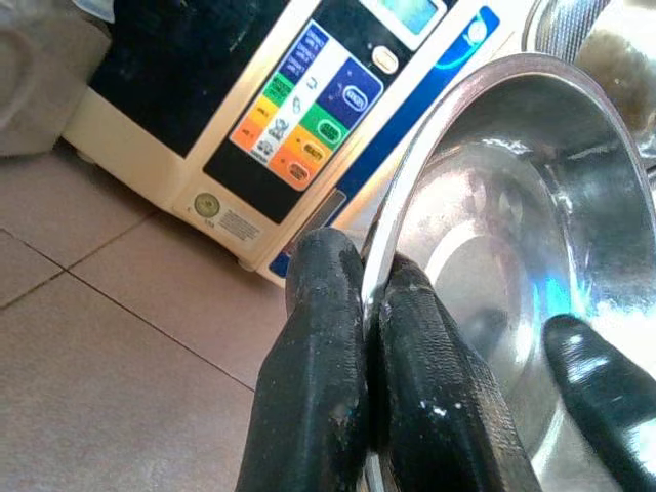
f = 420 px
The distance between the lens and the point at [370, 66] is two hundred eighty-nine millimetres.
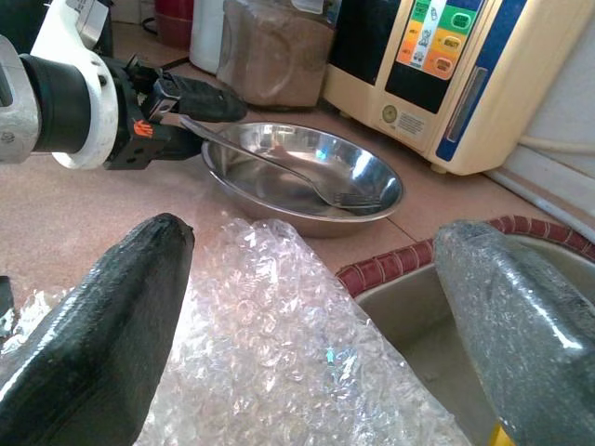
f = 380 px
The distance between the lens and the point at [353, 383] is one hundred thirty-six millimetres.
